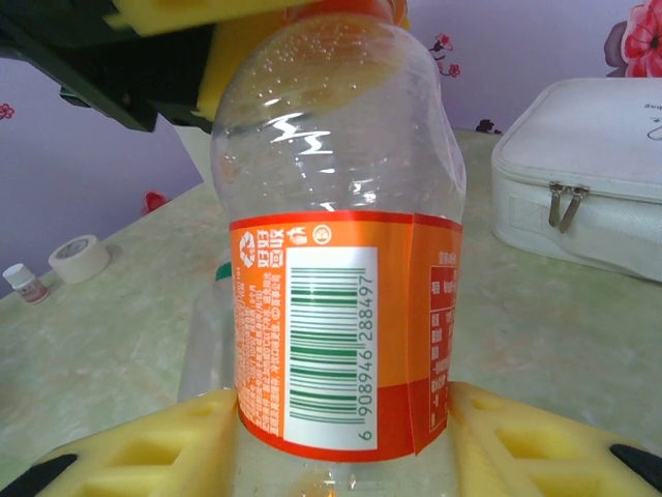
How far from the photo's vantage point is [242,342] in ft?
0.26

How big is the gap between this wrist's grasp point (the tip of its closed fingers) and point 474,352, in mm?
254

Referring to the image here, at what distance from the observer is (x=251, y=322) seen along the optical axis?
7.5cm

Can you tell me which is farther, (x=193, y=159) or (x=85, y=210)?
(x=85, y=210)

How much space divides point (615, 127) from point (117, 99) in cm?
40.4

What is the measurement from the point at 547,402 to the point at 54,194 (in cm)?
72.2

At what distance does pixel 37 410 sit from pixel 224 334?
7.42 inches

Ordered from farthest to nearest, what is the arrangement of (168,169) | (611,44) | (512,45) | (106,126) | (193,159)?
1. (168,169)
2. (106,126)
3. (512,45)
4. (611,44)
5. (193,159)

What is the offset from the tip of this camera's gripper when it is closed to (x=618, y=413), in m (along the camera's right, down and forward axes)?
(0.182, 0.069, 0.164)

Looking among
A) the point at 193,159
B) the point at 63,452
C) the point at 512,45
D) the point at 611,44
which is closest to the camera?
the point at 63,452

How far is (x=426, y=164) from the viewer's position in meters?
0.08

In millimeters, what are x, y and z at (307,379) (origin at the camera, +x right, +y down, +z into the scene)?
(-4, 22, 67)

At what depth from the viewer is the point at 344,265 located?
0.07m

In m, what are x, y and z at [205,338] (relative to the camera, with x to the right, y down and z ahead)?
(-0.128, 0.088, 0.400)

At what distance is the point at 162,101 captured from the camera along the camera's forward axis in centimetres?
11.3

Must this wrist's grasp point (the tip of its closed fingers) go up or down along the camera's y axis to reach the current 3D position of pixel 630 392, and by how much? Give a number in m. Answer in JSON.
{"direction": "down", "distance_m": 0.059}

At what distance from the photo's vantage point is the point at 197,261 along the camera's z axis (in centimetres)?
51.8

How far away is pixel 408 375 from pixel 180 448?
41mm

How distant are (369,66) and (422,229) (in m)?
0.04

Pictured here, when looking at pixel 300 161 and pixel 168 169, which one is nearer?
pixel 300 161

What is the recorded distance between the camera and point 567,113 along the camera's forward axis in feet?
1.30

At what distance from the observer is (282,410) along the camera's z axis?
70 mm

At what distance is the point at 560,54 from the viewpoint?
0.52 m

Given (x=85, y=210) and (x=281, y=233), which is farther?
(x=85, y=210)

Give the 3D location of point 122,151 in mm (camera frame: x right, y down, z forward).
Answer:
(-363, -168, 687)

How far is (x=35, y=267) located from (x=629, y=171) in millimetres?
794

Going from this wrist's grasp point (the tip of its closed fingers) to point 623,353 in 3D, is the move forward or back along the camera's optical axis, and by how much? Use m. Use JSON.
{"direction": "forward", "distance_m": 0.194}
